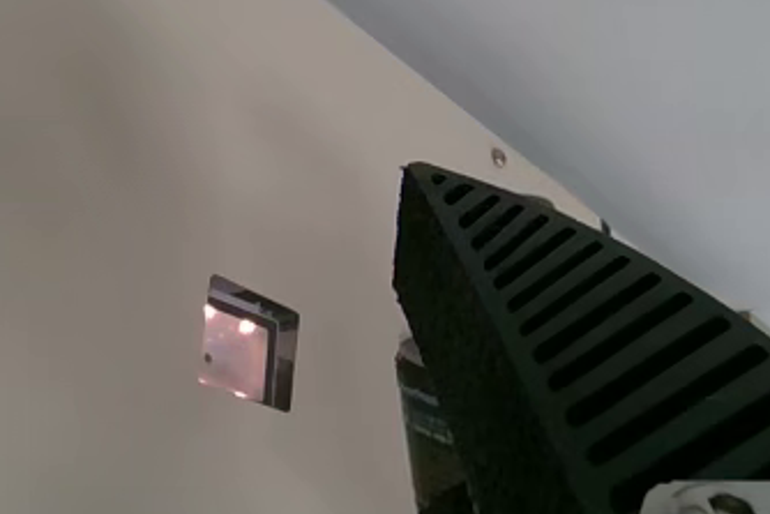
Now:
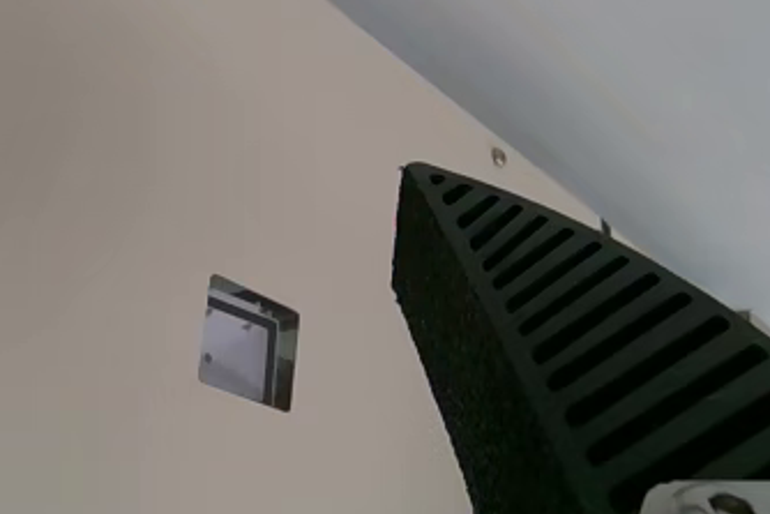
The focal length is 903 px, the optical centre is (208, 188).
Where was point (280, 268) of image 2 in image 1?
[279, 269]
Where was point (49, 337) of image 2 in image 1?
[48, 338]
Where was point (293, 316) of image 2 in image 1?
[293, 317]
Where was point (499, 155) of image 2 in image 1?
[499, 155]
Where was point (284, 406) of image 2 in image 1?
[284, 407]
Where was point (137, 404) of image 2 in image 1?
[136, 405]
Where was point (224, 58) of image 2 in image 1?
[224, 59]
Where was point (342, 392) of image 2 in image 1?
[341, 394]
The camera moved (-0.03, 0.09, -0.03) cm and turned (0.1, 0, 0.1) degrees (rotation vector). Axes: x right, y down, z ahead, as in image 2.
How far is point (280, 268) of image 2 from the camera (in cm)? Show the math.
In image 1: (279, 269)
Lens distortion: small
Corrected for the turn = (279, 269) rotated by (-0.1, 0, -0.1) degrees = (279, 270)
Disparity in y = 270 - 268 = 2 px, too small to triangulate
Depth: about 46.5 cm
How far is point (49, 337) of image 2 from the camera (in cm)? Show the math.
In image 1: (48, 338)
Lens distortion: small
Corrected for the turn = (48, 338) rotated by (-0.1, 0, -0.1) degrees = (48, 340)
Disparity in y = 340 - 337 = 3 px, too small to triangulate
Depth: about 35.8 cm
